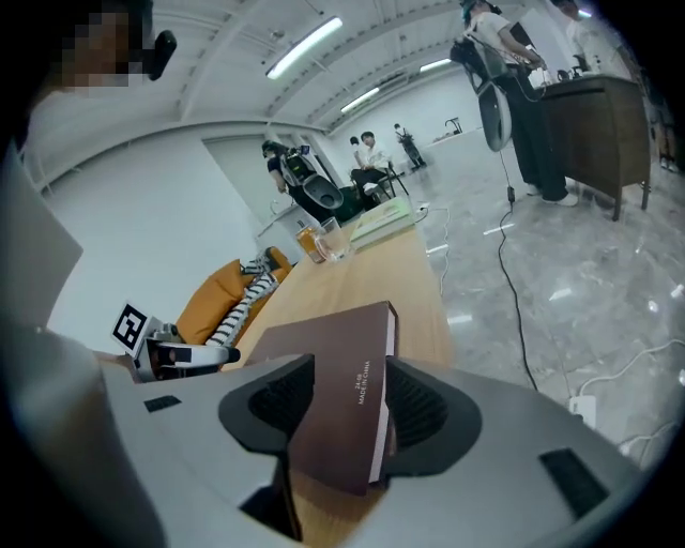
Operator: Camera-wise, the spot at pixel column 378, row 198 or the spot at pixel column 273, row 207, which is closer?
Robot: It's the spot at pixel column 273, row 207.
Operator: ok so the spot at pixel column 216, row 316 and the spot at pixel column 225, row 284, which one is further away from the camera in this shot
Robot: The spot at pixel column 225, row 284 lies farther out.
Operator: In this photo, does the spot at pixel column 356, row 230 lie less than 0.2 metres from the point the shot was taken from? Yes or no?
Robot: no
